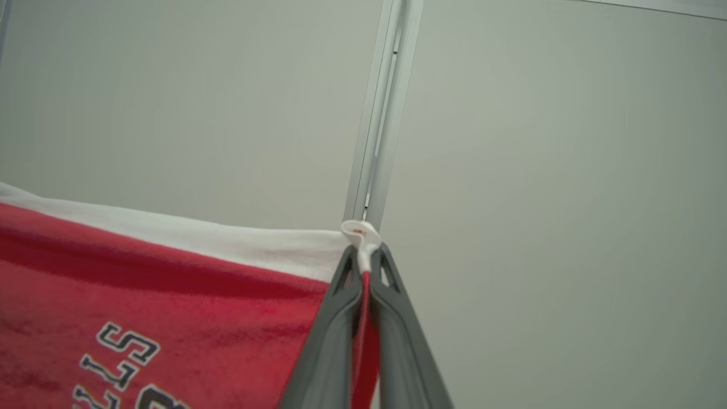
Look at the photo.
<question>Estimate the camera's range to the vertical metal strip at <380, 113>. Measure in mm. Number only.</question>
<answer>514</answer>
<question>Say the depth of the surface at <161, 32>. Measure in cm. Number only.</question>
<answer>59.2</answer>
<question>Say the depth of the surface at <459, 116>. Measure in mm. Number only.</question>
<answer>493</answer>
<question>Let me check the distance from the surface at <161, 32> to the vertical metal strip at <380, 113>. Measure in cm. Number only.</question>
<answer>52.4</answer>
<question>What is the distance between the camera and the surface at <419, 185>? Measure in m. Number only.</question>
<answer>0.510</answer>
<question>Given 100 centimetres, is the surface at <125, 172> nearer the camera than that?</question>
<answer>Yep</answer>
